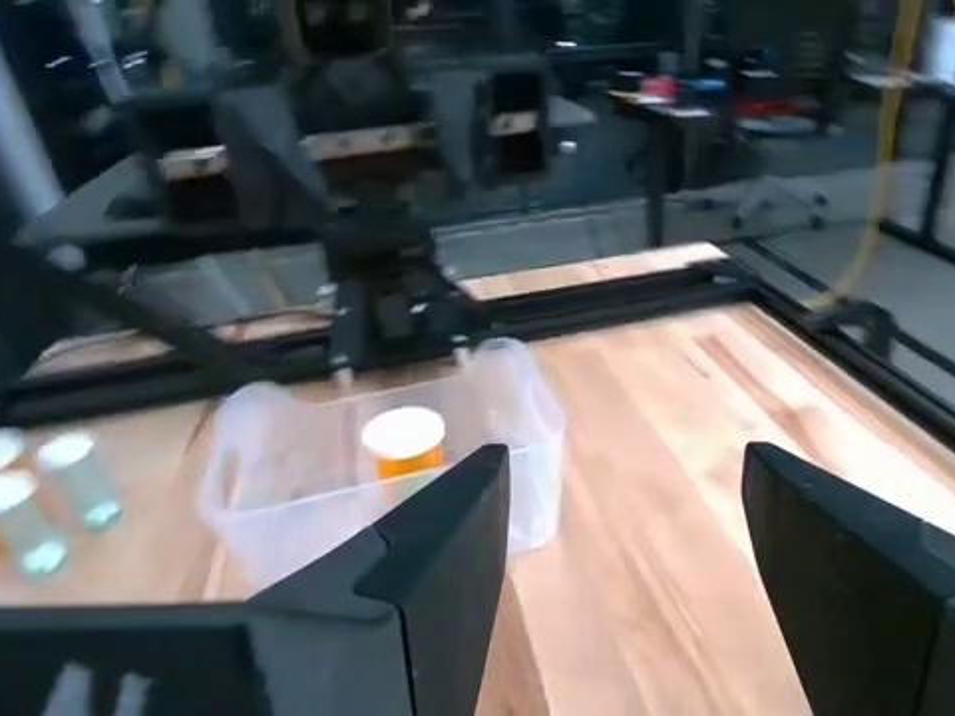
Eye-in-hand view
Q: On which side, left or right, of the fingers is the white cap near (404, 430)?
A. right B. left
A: B. left
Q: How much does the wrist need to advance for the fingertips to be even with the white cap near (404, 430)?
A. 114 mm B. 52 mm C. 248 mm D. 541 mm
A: C. 248 mm
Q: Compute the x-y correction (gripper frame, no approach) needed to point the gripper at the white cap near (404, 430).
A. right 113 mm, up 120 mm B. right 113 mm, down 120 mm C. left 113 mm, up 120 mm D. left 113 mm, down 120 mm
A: D. left 113 mm, down 120 mm
